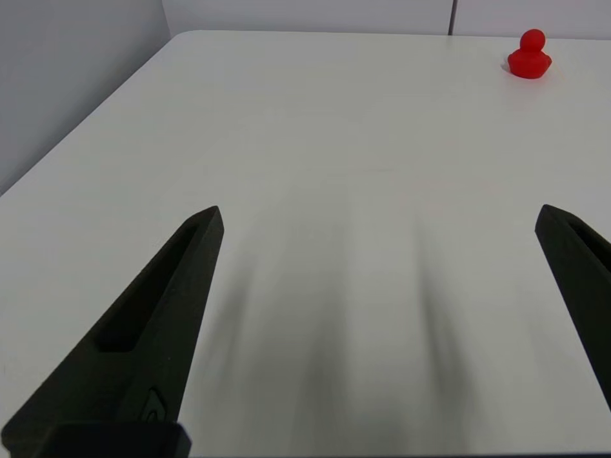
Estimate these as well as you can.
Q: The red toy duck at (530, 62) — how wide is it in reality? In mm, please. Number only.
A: 38
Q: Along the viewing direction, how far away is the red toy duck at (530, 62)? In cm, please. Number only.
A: 45.5
